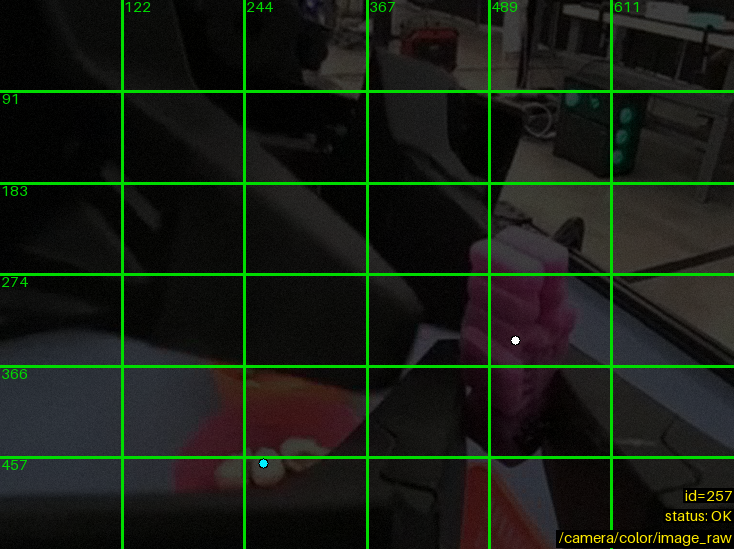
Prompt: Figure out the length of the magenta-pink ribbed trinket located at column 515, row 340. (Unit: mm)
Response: 34 mm

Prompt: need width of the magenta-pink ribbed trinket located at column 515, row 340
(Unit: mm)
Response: 16 mm

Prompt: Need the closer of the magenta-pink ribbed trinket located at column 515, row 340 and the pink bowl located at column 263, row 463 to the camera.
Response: The magenta-pink ribbed trinket

